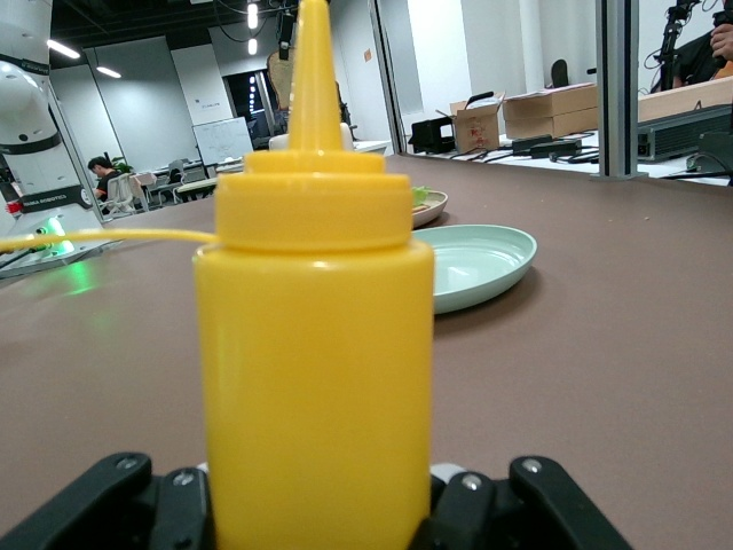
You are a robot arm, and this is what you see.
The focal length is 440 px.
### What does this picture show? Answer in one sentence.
A yellow squeeze bottle stands between black gripper fingers at a brown table, with a pale green plate behind it and an office-like room with a robot arm in the background.

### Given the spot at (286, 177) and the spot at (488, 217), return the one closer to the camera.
the spot at (286, 177)

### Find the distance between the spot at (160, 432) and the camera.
about 11.1 inches

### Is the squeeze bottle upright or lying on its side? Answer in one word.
Upright

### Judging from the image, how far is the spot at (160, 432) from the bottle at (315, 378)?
about 9.9 inches

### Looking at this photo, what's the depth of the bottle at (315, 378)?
about 3.1 inches

